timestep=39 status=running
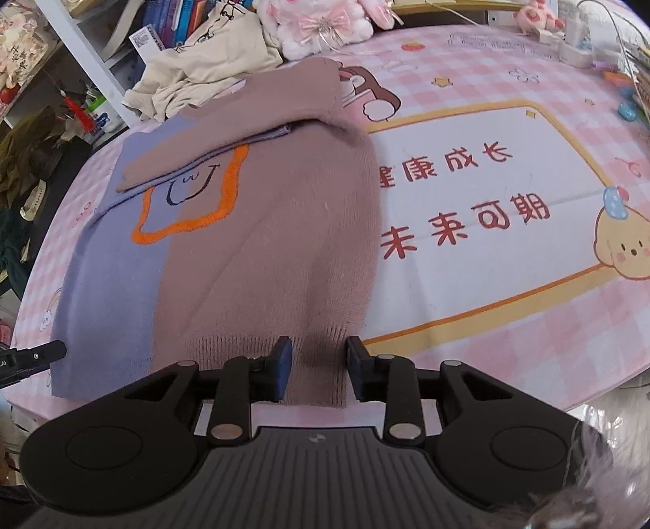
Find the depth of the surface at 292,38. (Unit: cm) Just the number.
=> 38.4
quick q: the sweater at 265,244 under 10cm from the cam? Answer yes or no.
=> no
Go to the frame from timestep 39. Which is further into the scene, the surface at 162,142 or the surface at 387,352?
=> surface at 162,142
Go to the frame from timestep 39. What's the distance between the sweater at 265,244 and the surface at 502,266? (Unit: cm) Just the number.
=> 16.7
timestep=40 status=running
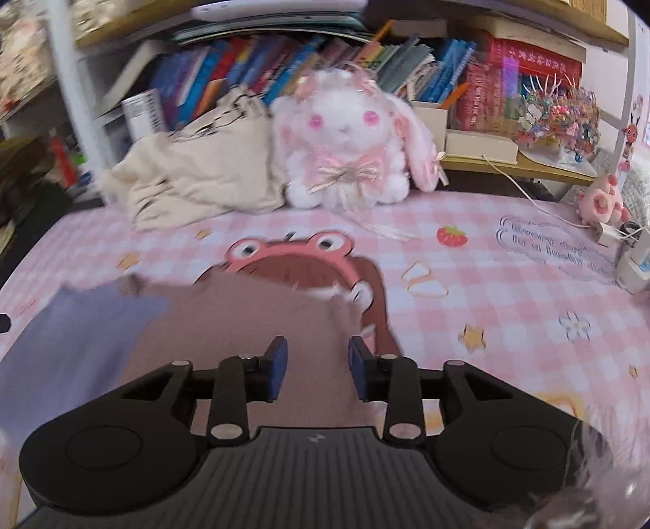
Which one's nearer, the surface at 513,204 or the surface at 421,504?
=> surface at 421,504
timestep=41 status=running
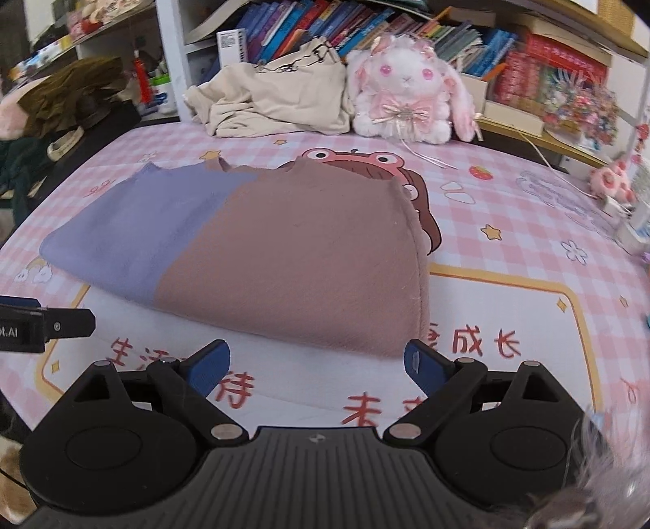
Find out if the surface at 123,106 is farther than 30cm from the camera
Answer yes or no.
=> yes
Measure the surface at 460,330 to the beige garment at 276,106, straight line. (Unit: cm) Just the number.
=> 44.3
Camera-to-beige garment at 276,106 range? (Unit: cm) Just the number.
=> 45.7
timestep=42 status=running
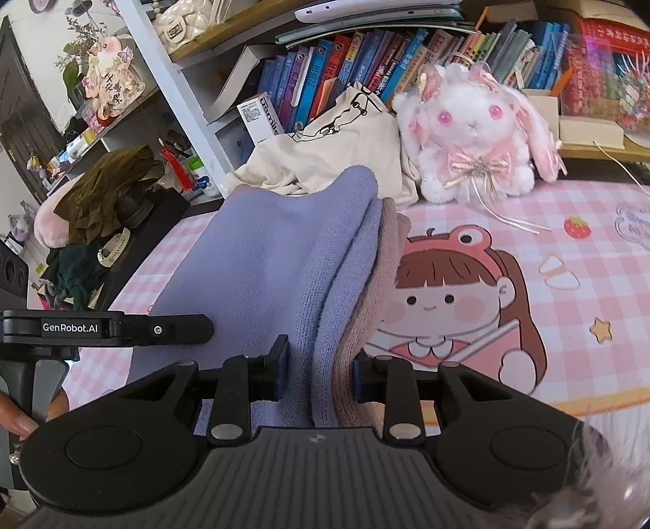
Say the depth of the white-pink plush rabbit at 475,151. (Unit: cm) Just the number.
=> 29.5
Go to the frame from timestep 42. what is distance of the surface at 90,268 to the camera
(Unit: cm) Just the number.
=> 56.3
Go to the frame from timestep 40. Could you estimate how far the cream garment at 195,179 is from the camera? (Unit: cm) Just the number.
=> 39.4
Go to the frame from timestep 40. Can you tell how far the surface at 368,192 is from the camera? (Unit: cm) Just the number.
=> 35.6
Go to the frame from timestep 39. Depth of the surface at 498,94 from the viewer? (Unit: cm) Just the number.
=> 25.0
